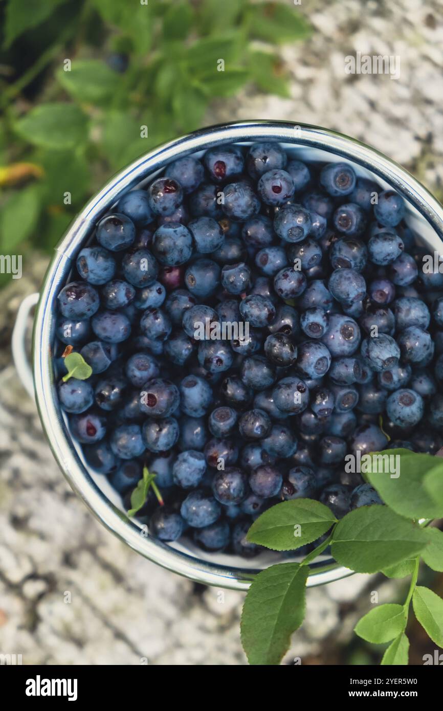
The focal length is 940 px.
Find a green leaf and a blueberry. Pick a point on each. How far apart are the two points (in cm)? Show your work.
Green leaf: pixel (273, 612), depth ≈ 20.2 cm
Blueberry: pixel (172, 244), depth ≈ 21.5 cm
Offset across the image ≈ 8.4 cm
Depth offset = 21.5 - 20.2 = 1.3 cm
Total distance = √(offset across the image² + depth offset²) = √(8.4² + 1.3²) = 8.5 cm
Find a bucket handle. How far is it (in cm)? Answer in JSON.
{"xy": [21, 342], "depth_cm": 24.0}
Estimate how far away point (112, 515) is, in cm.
21.8
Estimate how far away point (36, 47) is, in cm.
31.2
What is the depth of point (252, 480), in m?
0.22
